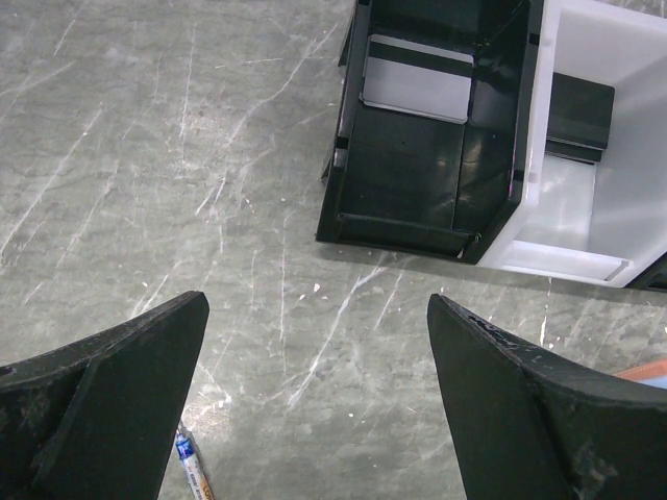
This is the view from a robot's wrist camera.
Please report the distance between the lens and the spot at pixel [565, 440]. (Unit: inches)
About 2.8 inches.
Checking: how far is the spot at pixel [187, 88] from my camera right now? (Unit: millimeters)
About 307 millimeters.
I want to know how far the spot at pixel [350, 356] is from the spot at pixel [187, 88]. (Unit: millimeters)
About 240 millimeters.
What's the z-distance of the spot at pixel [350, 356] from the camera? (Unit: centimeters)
About 31.6 centimeters.
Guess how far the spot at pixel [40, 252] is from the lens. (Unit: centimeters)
About 29.1 centimeters.
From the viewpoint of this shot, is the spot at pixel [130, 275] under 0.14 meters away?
No.
